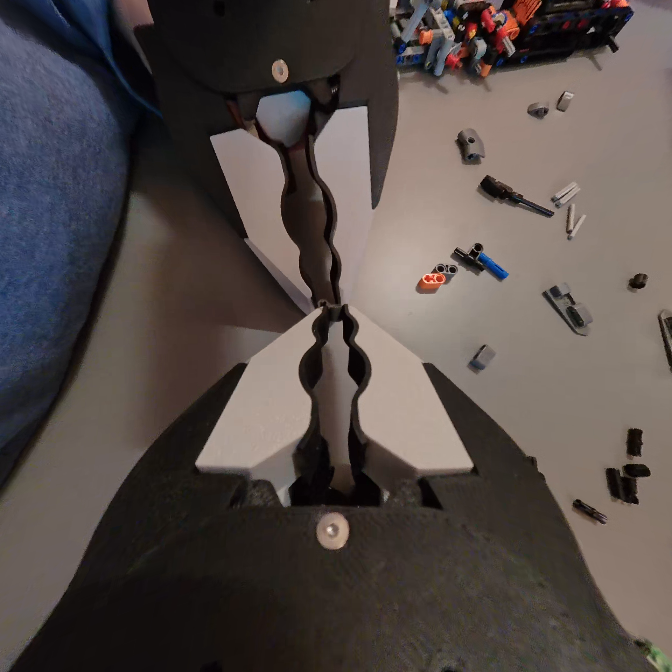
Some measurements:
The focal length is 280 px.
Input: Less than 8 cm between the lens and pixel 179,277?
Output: no
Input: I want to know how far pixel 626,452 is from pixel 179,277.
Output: The actual distance between pixel 626,452 and pixel 179,277 is close to 29.9 cm.
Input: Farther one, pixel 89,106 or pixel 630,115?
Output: Comparing pixel 630,115 and pixel 89,106, the more distant object is pixel 630,115.
